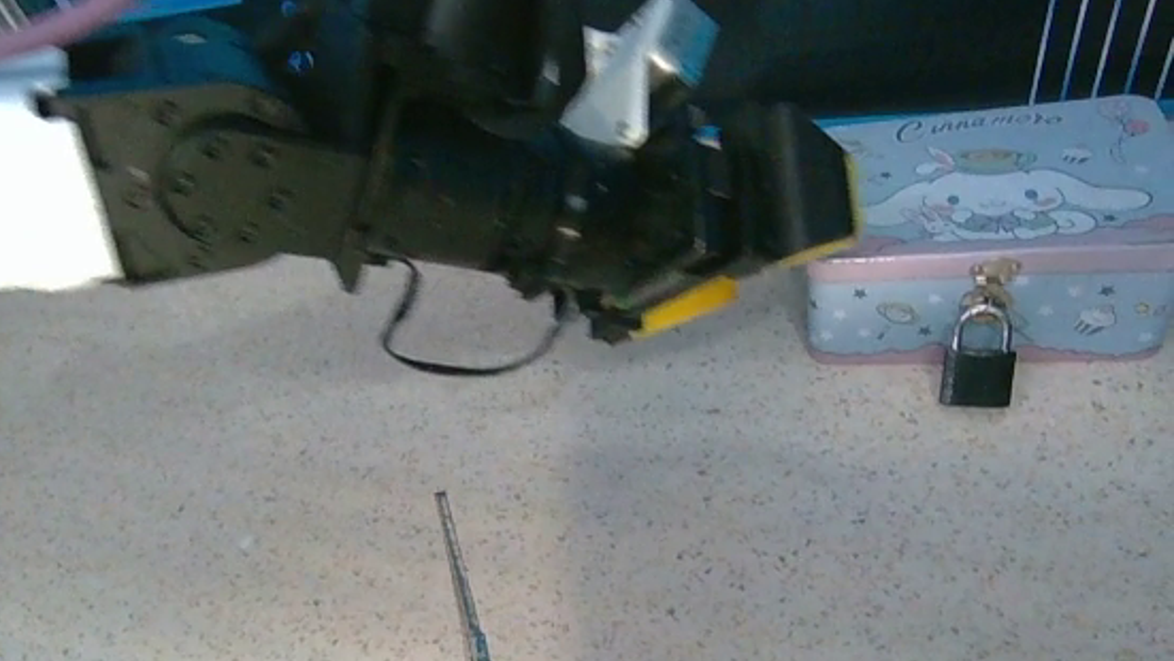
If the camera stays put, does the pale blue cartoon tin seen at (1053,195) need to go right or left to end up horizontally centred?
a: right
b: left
b
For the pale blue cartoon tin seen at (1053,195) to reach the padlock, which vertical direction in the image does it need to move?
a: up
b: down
b
